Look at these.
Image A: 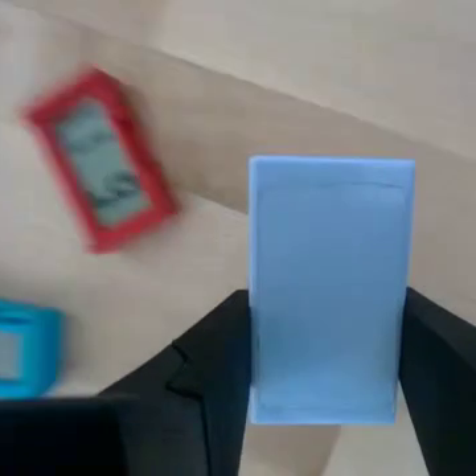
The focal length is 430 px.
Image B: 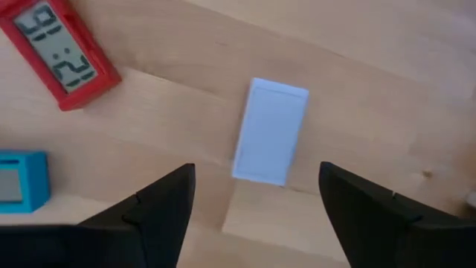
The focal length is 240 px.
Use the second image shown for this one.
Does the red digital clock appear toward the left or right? Left.
